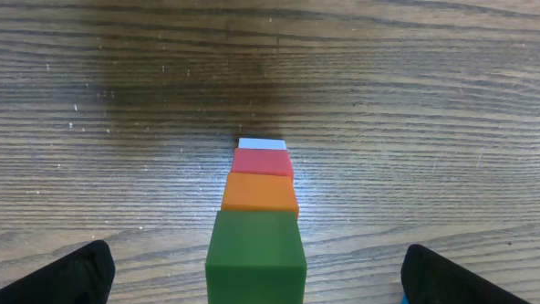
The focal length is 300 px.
The green cube at (256, 260) lies roughly 0.019 metres from the fingertips.
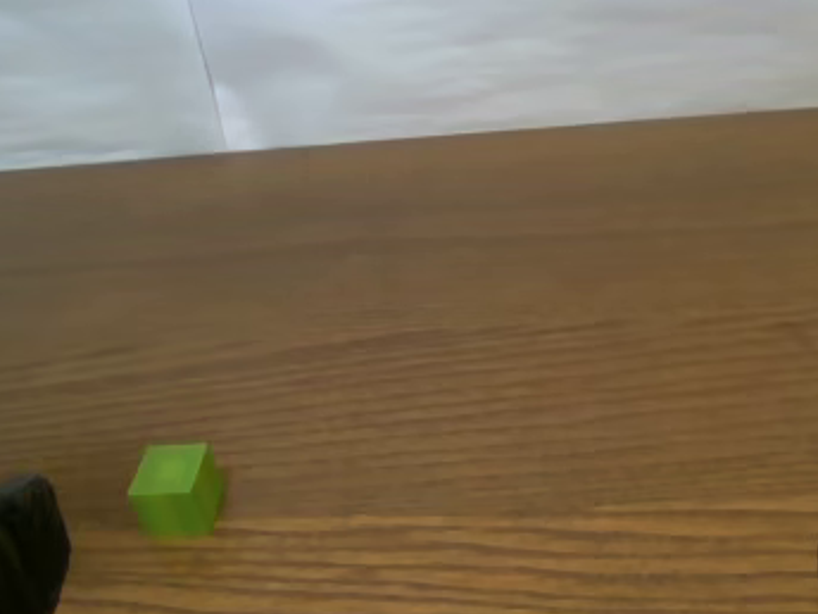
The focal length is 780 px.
The green cube at (177, 489) lies roughly 0.238 metres from the fingertips.
